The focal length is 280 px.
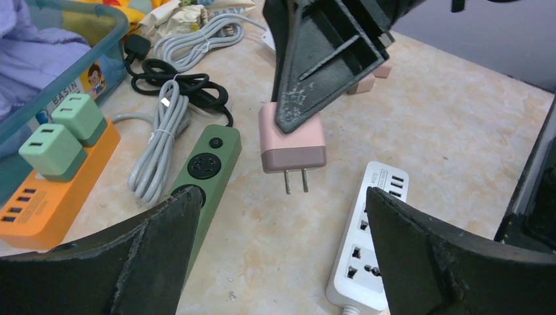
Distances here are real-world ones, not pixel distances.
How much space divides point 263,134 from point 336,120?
251mm

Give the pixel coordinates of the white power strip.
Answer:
[367,243]

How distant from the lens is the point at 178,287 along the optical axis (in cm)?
11.8

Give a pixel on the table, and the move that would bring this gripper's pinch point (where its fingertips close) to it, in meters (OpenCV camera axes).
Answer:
(426,111), offset (0.224, -0.090, 0.290)

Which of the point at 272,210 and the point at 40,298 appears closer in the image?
the point at 40,298

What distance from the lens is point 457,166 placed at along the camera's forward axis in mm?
370

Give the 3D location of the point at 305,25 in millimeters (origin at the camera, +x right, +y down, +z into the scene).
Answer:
(16, -89, 190)

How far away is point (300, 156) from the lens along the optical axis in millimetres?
183

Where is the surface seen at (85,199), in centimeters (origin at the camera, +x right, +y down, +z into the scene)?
(-21.7, 4.6, 30.9)

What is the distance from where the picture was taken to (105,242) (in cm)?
7.7

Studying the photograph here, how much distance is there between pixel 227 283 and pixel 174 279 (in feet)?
0.540

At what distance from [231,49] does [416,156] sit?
0.370m

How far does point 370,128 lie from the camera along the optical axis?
0.407 meters

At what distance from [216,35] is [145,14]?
0.123m

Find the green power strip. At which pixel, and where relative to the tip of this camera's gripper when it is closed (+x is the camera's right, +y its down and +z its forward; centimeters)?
(203, 164), offset (-8.7, -1.2, 16.3)

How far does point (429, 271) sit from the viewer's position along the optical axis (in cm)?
8.5

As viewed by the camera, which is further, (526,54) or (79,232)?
(526,54)

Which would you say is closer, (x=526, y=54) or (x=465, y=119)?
(x=465, y=119)

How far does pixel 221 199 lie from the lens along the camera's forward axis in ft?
1.052

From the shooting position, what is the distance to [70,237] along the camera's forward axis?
283 millimetres
